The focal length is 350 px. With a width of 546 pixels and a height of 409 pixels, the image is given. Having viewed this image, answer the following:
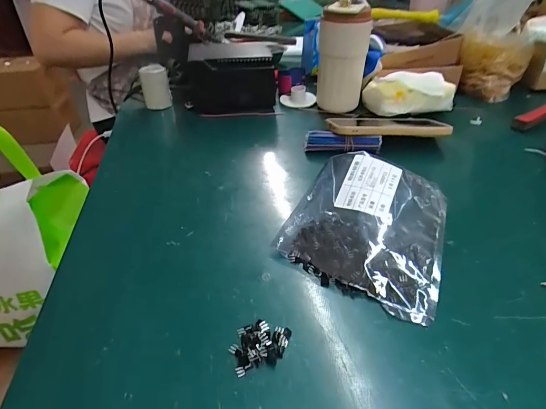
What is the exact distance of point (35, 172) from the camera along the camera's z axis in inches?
20.30

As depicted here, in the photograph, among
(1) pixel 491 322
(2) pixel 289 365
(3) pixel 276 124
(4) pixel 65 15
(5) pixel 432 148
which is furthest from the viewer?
(4) pixel 65 15

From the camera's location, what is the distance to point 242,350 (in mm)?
251

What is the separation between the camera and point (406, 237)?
1.120ft

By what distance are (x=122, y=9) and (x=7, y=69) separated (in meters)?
1.728

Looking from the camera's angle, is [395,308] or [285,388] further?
[395,308]

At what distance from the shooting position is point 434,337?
25.9cm

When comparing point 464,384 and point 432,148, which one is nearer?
point 464,384

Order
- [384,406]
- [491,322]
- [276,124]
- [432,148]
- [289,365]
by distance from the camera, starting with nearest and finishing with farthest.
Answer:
1. [384,406]
2. [289,365]
3. [491,322]
4. [432,148]
5. [276,124]

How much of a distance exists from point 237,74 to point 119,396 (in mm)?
513

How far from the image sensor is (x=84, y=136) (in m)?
1.140

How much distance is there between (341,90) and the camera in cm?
58.4

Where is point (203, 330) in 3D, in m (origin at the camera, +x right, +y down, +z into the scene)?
(-0.053, 0.095, 0.268)

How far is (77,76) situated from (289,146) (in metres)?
0.793

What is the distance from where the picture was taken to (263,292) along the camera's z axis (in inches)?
11.76

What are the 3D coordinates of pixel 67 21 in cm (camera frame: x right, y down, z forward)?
(-50.3, -44.7, 86.9)

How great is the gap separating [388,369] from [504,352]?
0.086m

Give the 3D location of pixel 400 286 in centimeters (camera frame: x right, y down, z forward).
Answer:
(10.6, 6.8, 29.4)

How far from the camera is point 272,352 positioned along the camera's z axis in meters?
0.250

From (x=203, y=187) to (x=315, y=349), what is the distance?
0.812 ft

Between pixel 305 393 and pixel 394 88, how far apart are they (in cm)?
47.1

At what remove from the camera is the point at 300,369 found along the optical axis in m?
0.244

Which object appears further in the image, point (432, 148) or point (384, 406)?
point (432, 148)
